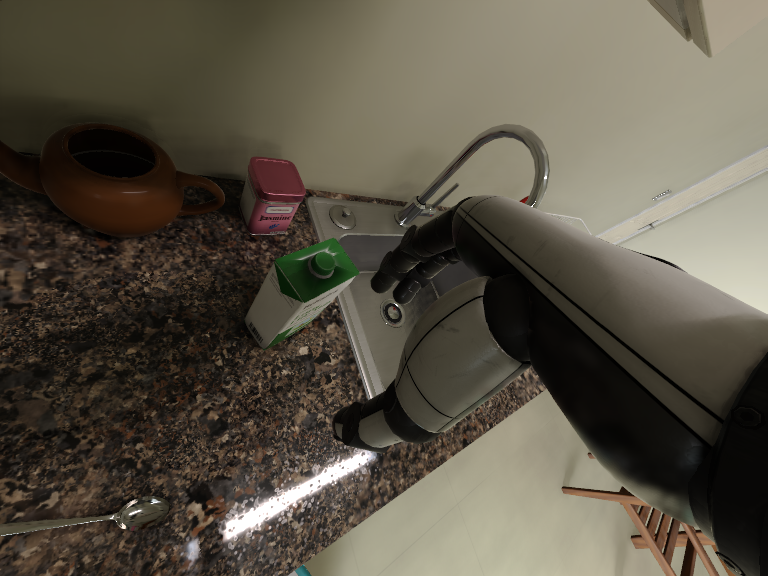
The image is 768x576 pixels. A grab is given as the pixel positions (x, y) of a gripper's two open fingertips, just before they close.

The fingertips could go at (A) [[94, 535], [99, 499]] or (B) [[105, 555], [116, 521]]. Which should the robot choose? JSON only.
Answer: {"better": "A", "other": "finger_hits_object"}

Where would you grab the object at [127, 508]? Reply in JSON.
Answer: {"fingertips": [[94, 534], [105, 501]]}

